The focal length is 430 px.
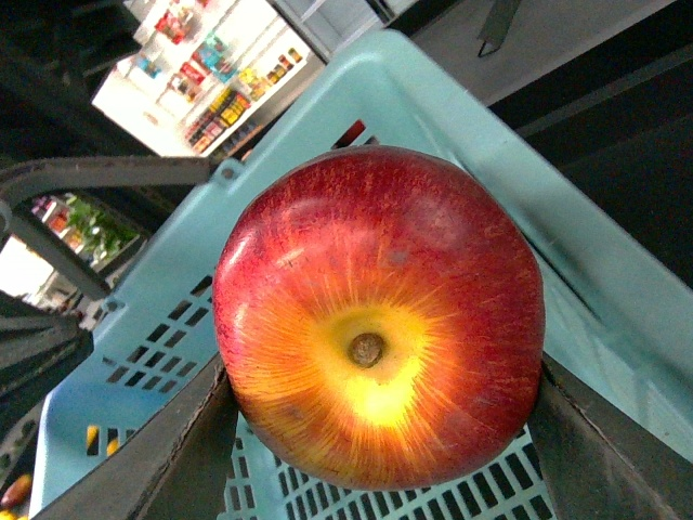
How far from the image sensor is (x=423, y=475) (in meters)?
0.081

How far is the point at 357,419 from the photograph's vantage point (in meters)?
0.080

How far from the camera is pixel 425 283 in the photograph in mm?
74

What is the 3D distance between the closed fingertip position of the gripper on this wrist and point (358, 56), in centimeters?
17.8

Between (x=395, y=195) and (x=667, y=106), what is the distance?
0.554m

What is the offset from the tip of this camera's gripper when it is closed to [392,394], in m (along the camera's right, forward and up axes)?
(0.001, -0.020, -0.002)

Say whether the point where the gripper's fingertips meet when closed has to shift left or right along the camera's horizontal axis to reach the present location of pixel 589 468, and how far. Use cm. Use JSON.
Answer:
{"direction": "right", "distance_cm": 3.3}

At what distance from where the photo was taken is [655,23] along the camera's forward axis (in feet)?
1.649

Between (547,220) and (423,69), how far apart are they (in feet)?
0.326

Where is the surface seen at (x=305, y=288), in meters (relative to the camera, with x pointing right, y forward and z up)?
(-0.007, 0.075, -0.004)

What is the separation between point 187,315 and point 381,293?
0.941 feet

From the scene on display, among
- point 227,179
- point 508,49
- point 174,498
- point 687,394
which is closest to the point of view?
point 174,498

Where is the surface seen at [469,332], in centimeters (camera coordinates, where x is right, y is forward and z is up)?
(2.2, 7.6, -1.2)

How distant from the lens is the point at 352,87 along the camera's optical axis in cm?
23.2

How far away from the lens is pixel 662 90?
463mm

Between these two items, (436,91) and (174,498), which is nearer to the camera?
(174,498)

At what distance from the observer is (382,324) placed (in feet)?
0.256

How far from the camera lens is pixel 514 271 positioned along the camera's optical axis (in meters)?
0.076

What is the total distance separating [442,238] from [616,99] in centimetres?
53.2

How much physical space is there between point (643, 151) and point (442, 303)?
1.759ft

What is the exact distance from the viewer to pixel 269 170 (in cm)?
25.7

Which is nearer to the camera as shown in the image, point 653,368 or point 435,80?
point 653,368

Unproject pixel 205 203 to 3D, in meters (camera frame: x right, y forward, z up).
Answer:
(-0.087, 0.266, 0.038)

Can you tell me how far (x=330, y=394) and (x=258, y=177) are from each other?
7.92 inches

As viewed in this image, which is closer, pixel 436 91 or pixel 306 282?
pixel 306 282

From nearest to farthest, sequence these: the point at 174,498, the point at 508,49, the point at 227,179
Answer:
the point at 174,498 < the point at 227,179 < the point at 508,49

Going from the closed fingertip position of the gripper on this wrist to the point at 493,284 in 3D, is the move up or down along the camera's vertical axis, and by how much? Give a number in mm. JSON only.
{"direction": "up", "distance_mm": 19}
